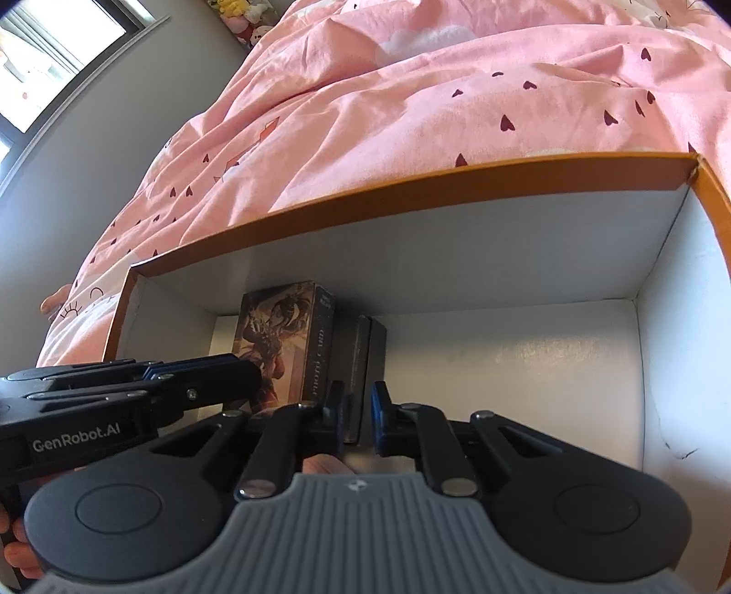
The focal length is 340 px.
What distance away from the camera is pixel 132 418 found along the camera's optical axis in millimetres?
94

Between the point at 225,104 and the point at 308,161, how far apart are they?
0.315 metres

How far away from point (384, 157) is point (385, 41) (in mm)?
270

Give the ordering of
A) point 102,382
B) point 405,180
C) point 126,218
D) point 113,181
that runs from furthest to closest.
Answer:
point 113,181
point 126,218
point 102,382
point 405,180

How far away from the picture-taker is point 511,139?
0.603ft

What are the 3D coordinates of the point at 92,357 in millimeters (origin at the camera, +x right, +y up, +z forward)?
(-253, -47, 251)

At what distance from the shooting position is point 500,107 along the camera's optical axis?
19.0cm

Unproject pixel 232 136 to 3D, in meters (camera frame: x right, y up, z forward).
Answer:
(-0.176, 0.239, 0.413)

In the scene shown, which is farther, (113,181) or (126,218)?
(113,181)

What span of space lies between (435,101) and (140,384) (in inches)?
10.64

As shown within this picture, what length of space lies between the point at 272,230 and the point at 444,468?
0.113 meters

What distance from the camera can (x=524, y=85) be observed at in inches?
7.20

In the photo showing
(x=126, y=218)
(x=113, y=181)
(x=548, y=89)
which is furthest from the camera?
(x=113, y=181)

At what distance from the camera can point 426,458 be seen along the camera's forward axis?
6.8 cm

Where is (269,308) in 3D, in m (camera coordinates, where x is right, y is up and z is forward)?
(-0.051, 0.000, 0.192)

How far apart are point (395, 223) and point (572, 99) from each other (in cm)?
17.5

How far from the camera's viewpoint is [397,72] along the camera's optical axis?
337mm

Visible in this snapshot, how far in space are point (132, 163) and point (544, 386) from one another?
60.22 inches

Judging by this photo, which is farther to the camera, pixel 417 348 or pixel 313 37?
pixel 313 37

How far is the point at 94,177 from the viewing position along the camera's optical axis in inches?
37.76

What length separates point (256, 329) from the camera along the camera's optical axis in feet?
0.627

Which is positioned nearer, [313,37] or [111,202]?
[313,37]

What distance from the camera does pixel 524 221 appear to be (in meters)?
0.111
